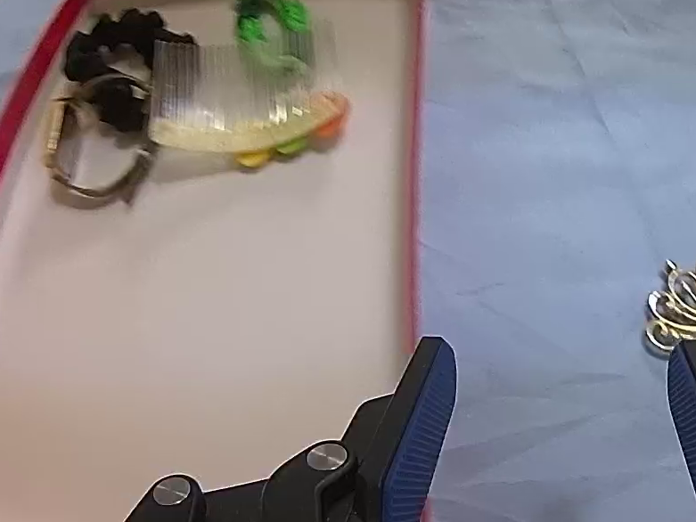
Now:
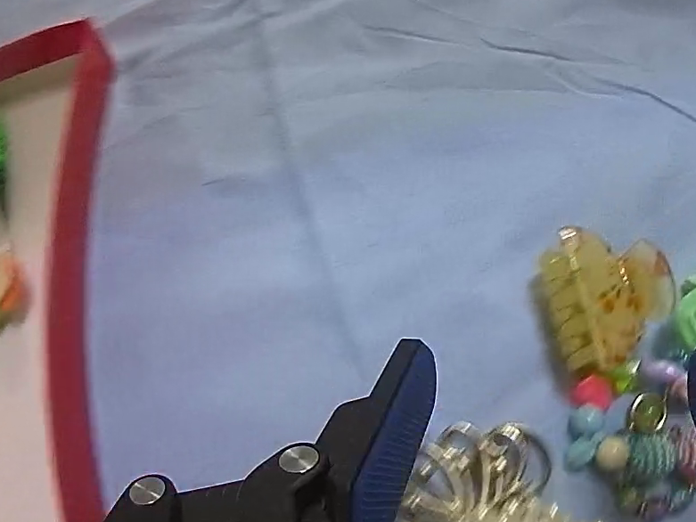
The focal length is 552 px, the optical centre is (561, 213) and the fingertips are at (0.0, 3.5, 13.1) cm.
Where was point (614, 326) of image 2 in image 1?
out of view
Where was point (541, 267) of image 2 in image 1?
out of view
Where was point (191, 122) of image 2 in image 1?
[498, 43]
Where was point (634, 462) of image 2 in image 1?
out of view
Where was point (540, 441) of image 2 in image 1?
out of view
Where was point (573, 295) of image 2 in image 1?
out of view
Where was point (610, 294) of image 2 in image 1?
out of view
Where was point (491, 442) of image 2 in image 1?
out of view
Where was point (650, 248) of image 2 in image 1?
out of view
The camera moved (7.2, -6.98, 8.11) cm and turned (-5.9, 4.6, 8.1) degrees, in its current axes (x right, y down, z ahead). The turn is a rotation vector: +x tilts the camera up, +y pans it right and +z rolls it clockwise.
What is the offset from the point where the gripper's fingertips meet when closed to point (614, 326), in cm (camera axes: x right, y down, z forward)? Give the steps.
Same point in image 1: out of view, so can't triangulate
Depth by eye ≈ 15.2 cm
Right of the camera = (x - centre x) · depth / focal length = (614 - 561) · 15.2 / 552 = 1.5 cm
Down from the camera = (y - centre y) · depth / focal length = (326 - 213) · 15.2 / 552 = 3.1 cm
From the fingertips = (right, down, depth) - fingertips = (1.5, 3.1, 15.2) - (0.0, 3.5, 13.1) = (1.5, -0.4, 2.1) cm
Is that point where the fingertips would close? no
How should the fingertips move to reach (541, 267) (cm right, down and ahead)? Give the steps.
Same point in image 1: out of view, so can't triangulate
Depth by eye ≈ 16.9 cm
Right of the camera = (x - centre x) · depth / focal length = (541 - 561) · 16.9 / 552 = -0.6 cm
Down from the camera = (y - centre y) · depth / focal length = (267 - 213) · 16.9 / 552 = 1.7 cm
From the fingertips = (right, down, depth) - fingertips = (-0.6, 1.7, 16.9) - (0.0, 3.5, 13.1) = (-0.6, -1.8, 3.8) cm
Is that point where the fingertips would close? no
